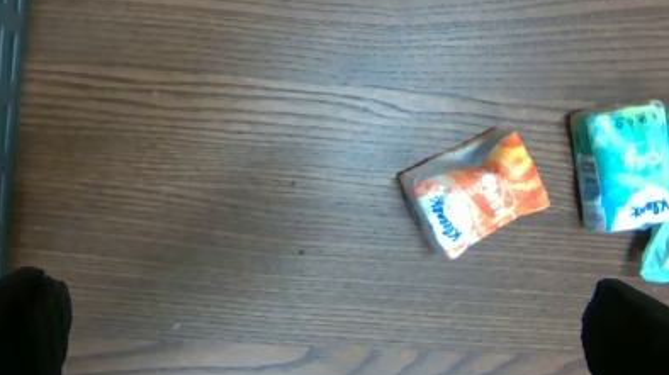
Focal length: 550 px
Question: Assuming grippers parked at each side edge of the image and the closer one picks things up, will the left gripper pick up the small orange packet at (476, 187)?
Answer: no

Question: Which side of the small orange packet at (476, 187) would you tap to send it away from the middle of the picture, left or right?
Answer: left

